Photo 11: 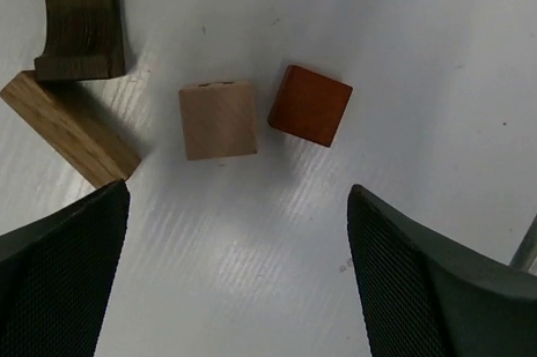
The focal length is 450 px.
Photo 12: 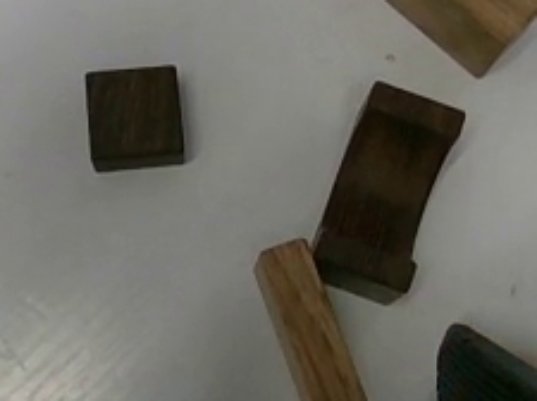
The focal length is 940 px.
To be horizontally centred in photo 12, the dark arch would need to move left.
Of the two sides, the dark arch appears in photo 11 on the left.
